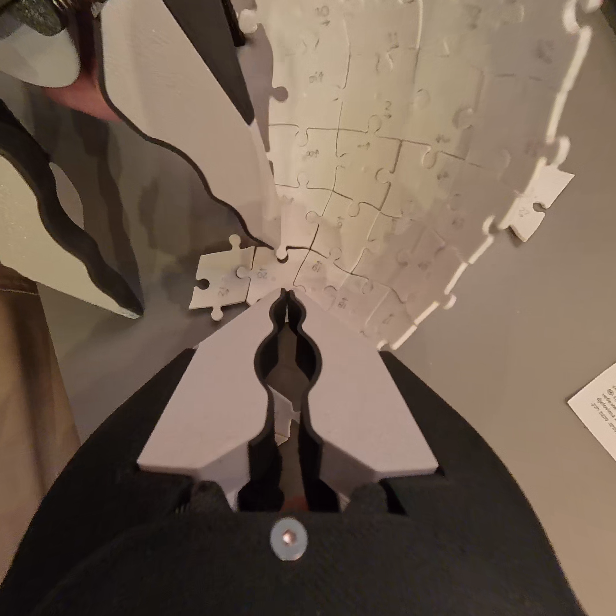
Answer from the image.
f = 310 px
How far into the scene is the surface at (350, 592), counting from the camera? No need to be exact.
about 4cm
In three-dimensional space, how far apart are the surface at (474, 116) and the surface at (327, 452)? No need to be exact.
about 10cm
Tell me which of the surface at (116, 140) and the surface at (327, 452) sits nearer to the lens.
the surface at (327, 452)
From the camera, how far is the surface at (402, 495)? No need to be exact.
about 6cm
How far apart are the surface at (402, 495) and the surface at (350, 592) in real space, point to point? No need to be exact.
about 2cm
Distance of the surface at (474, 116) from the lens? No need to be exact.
about 10cm
